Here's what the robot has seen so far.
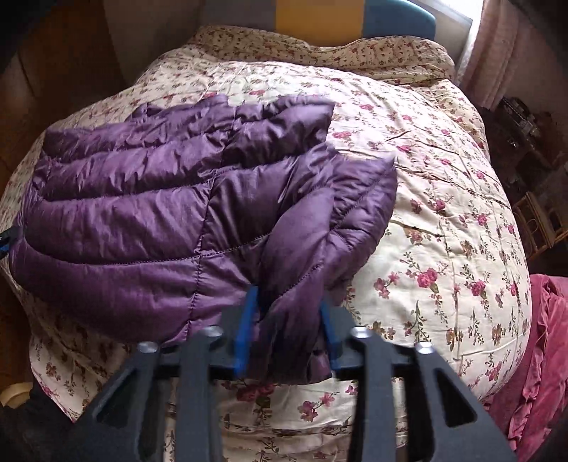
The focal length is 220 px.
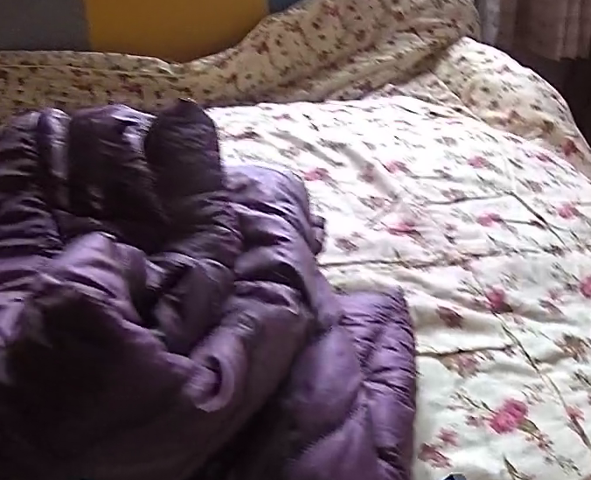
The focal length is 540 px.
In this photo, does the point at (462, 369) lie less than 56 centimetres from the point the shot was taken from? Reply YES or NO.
YES
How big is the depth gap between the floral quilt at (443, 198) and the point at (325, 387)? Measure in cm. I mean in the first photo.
9.9 centimetres
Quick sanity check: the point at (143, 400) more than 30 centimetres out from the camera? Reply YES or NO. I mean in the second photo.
NO
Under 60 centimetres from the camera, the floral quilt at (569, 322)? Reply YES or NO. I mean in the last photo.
YES
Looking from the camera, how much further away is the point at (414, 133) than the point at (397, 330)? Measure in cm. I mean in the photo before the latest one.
14.1 centimetres
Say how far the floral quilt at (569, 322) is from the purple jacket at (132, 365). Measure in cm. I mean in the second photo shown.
35.6 centimetres
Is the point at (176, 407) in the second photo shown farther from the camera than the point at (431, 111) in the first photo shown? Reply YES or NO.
NO
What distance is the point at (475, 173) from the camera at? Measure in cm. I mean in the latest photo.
55.7 centimetres
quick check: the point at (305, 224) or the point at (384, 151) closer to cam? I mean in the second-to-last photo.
The point at (305, 224)
